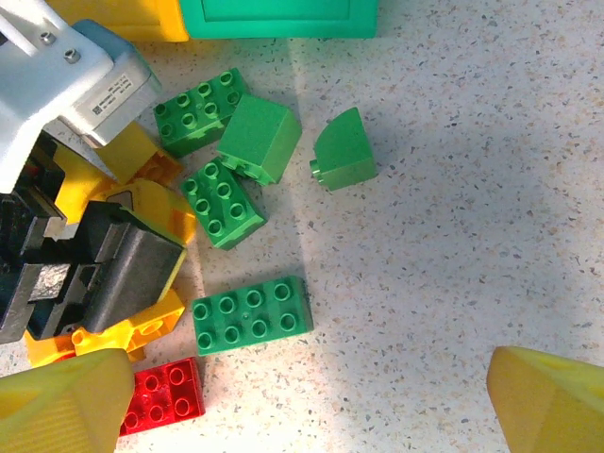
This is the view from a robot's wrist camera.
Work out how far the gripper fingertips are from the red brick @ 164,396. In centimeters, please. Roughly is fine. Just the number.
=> 15
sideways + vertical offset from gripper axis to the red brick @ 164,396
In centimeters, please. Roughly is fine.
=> 8 left / 10 down
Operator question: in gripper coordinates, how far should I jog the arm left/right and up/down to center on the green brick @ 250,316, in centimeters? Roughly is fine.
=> 3 left / 6 down
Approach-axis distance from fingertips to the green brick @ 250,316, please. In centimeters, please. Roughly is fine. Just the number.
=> 9
